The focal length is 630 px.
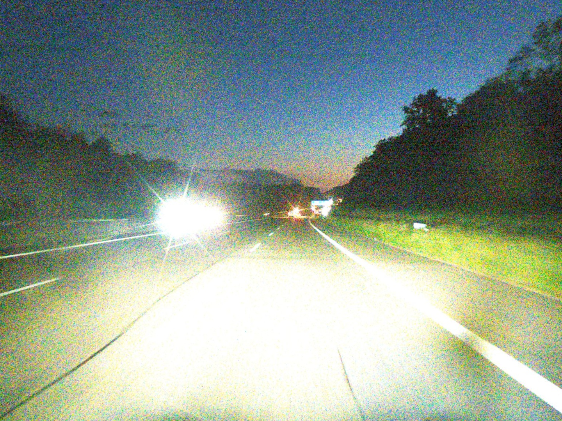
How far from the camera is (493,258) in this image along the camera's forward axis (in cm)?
1753

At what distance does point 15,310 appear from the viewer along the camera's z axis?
9865 mm

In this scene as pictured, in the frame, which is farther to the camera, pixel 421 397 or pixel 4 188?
pixel 4 188

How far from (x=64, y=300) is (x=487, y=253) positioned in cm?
1226

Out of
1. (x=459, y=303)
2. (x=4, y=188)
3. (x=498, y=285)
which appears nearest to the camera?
(x=459, y=303)

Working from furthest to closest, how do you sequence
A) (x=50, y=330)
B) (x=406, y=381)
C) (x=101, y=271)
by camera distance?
(x=101, y=271) > (x=50, y=330) > (x=406, y=381)

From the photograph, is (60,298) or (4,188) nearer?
(60,298)

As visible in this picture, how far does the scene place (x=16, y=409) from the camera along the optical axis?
4.98 m

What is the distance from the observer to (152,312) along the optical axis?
9.73 meters

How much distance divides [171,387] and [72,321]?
384 centimetres

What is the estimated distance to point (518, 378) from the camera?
19.5 ft

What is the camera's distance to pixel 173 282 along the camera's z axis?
45.5ft

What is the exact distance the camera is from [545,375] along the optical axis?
19.9 feet

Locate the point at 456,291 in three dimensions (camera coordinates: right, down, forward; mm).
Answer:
(3649, 1613, 12970)

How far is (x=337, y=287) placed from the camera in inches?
532

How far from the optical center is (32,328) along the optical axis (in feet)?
27.5

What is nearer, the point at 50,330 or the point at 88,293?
the point at 50,330

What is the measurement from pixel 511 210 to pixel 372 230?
1782 cm

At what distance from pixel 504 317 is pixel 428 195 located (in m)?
39.5

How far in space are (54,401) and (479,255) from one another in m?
16.0

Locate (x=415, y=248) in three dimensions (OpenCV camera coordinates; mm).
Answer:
(5793, 1546, 26894)

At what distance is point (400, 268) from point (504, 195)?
14198mm

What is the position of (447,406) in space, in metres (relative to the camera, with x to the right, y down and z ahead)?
(1.36, 1.52, 5.06)
